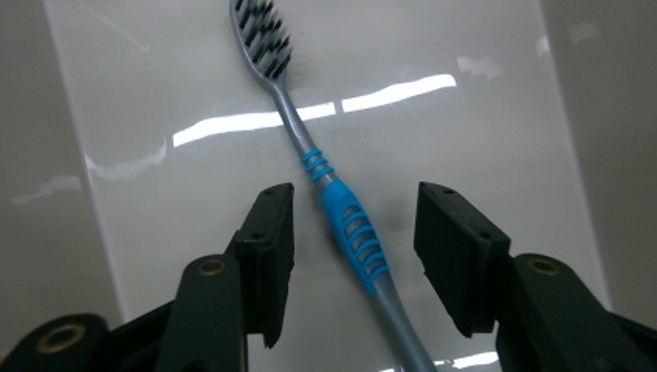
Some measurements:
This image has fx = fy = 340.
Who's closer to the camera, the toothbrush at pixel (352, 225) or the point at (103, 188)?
the toothbrush at pixel (352, 225)
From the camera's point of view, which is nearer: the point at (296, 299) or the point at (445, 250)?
the point at (445, 250)
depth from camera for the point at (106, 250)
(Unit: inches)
4.7 inches
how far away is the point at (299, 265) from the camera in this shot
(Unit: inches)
4.8 inches
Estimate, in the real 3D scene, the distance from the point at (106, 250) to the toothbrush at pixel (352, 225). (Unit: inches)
3.5 inches
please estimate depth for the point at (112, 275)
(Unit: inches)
4.7 inches
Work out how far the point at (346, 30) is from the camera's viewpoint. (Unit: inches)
4.7 inches
